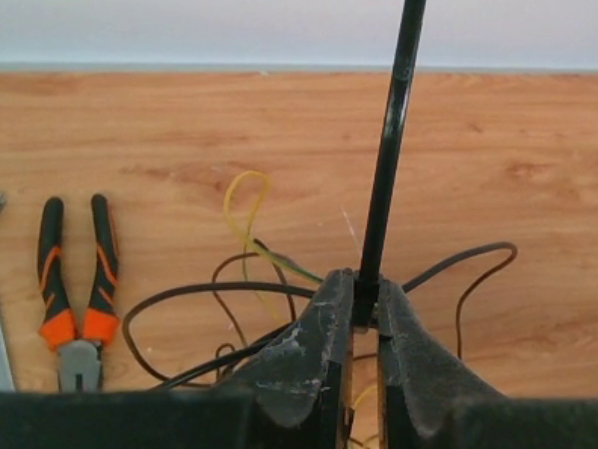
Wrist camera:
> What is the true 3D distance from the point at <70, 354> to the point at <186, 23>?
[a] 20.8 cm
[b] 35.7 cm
b
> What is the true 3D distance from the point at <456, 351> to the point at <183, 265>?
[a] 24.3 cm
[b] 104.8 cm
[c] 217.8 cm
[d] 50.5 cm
a
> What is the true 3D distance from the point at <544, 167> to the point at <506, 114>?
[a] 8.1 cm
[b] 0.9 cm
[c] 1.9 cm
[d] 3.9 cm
a
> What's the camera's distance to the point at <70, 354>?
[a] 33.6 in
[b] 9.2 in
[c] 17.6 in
c
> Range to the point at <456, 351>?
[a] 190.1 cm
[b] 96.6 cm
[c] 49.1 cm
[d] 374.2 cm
c
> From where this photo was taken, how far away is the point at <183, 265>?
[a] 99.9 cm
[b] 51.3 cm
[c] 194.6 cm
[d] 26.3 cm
b
